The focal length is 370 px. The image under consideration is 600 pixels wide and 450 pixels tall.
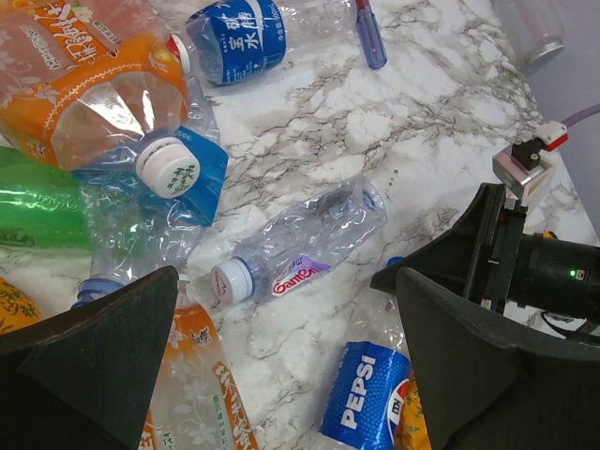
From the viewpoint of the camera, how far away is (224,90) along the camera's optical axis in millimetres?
349

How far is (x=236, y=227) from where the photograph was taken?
0.319m

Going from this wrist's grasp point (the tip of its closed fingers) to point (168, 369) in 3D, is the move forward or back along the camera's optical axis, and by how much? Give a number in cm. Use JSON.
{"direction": "forward", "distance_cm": 6.4}

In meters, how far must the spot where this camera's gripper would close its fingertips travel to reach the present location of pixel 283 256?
0.152

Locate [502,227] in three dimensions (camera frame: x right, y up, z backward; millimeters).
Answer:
(149, 2, -273)

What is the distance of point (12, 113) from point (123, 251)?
0.292 ft

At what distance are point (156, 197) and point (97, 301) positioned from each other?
12.9cm

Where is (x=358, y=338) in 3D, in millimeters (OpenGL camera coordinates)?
(52, -102, -344)

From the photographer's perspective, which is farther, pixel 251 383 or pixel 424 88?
pixel 424 88

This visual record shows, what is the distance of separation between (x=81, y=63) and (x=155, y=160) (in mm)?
87

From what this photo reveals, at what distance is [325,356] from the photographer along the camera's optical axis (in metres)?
0.325

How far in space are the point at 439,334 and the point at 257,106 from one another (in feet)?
1.017

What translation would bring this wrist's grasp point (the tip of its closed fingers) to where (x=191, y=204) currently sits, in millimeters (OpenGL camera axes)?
(-66, 35, -90)

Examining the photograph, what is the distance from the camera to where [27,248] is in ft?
0.817

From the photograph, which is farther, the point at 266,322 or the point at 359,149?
the point at 359,149

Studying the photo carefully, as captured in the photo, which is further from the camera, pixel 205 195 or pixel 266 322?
pixel 266 322

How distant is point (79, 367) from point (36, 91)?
16.9 centimetres

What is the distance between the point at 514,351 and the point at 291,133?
329mm

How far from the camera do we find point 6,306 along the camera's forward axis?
19.3 centimetres

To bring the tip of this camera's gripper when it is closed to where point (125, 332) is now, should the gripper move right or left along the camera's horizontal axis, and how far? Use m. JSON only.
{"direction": "left", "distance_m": 0.045}

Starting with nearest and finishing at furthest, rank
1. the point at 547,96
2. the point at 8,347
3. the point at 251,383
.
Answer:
the point at 8,347
the point at 251,383
the point at 547,96

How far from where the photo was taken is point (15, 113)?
7.33 inches

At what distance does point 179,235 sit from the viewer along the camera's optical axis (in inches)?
9.23

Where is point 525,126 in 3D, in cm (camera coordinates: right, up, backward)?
(35.3, 16.4, -57.8)

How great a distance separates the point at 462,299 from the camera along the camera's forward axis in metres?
0.107

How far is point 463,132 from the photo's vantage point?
50.0 centimetres

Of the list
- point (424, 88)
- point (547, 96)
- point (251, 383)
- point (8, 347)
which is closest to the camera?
point (8, 347)
